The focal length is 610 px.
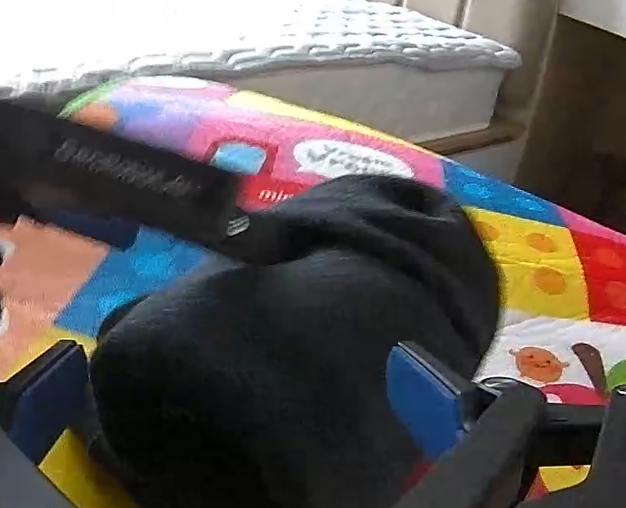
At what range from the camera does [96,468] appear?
20.1 cm

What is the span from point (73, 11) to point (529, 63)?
0.923 meters

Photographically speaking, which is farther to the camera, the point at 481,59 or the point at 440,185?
the point at 481,59

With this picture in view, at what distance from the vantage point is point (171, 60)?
711 mm

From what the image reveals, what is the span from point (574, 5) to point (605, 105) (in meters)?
0.429

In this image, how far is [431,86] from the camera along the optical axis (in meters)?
1.042

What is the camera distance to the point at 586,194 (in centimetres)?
160.2

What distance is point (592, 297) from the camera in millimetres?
353

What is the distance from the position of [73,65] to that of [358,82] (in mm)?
438

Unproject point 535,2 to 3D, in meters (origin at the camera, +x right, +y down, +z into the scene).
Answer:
(0.480, -0.512, 1.149)

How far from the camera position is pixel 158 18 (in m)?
0.897

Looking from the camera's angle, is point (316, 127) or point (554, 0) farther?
point (554, 0)

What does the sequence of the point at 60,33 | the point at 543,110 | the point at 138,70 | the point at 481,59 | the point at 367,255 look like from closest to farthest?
1. the point at 367,255
2. the point at 138,70
3. the point at 60,33
4. the point at 481,59
5. the point at 543,110

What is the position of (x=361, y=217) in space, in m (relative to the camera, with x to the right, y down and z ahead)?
(0.017, -0.012, 0.210)

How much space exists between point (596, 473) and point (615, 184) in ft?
5.565

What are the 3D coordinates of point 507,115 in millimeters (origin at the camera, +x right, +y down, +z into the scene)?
(434, -297, 1284)

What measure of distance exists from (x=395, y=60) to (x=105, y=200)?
34.30 inches

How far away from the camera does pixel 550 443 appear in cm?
9.0

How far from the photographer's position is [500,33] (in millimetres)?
1200

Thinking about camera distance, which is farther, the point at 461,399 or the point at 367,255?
the point at 367,255

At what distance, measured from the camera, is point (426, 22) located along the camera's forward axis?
1.250 metres

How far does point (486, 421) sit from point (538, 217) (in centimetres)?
36.5

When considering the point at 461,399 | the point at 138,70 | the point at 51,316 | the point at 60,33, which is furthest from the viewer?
the point at 60,33
